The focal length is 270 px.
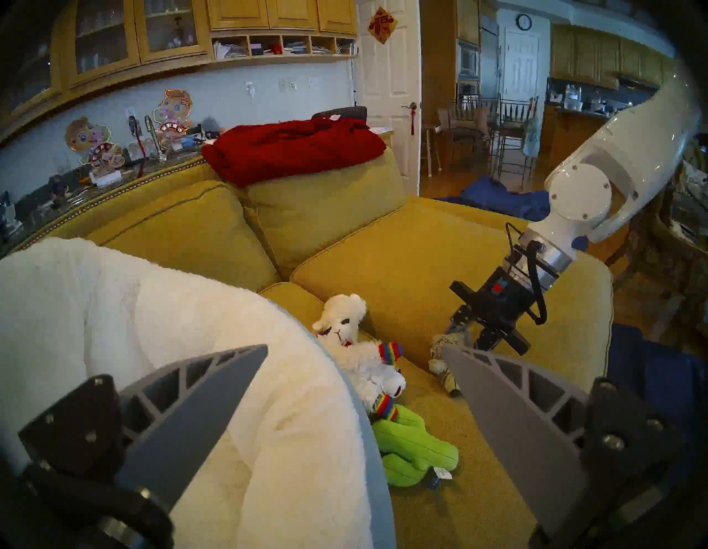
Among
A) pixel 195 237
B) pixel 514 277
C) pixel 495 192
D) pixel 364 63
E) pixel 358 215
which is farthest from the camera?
pixel 495 192

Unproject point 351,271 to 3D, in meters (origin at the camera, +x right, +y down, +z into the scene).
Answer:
(-0.005, -0.008, 0.635)

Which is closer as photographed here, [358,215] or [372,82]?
[358,215]

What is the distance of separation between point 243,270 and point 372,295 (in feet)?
1.01

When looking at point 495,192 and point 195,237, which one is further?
point 495,192

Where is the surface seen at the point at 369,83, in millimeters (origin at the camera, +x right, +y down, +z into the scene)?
(158, -1866, 2443)

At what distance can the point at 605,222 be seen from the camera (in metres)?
0.28

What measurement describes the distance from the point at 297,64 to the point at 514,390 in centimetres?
269.7

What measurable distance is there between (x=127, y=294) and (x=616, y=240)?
10.268 ft

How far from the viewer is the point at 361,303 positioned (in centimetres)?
53.4

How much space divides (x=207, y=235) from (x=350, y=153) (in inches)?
19.34

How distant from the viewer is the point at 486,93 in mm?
3670

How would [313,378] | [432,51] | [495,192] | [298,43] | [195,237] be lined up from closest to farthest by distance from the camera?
[313,378]
[195,237]
[298,43]
[495,192]
[432,51]

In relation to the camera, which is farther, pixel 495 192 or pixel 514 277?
pixel 495 192

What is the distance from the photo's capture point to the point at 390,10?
76.63 inches

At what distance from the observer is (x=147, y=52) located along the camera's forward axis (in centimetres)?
106.4

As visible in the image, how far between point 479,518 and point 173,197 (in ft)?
2.58

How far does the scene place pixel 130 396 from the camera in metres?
0.06

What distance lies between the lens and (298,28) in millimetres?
1629

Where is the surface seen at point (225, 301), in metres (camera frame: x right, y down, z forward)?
(-0.127, 0.026, 0.259)

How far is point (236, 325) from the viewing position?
0.784ft

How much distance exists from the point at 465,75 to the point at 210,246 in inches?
156.49

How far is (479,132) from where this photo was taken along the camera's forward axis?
9.435 feet
